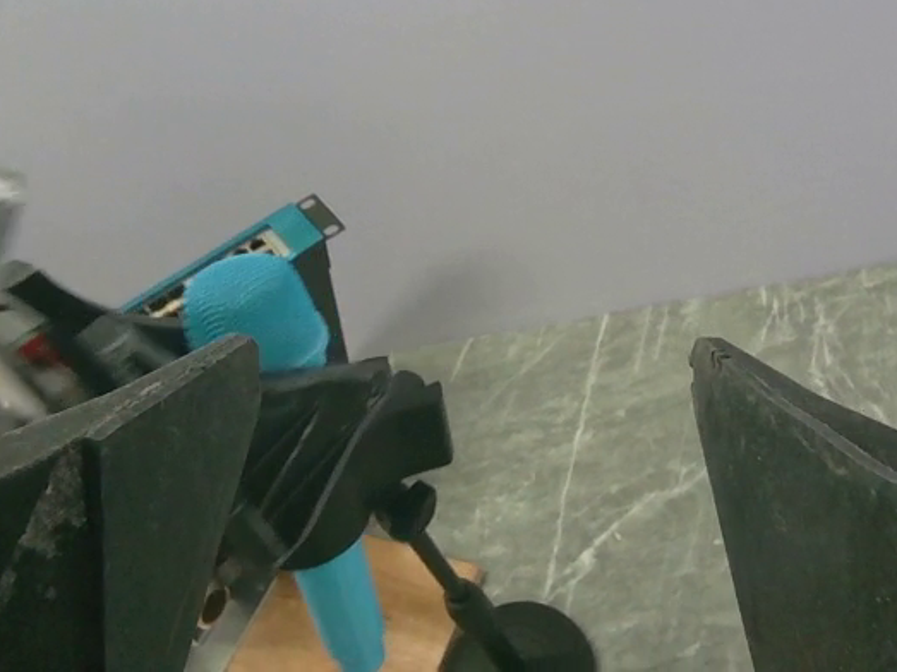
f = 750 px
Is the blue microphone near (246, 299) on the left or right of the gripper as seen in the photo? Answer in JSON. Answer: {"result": "left"}
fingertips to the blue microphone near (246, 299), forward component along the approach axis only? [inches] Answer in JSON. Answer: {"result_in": 2.8}
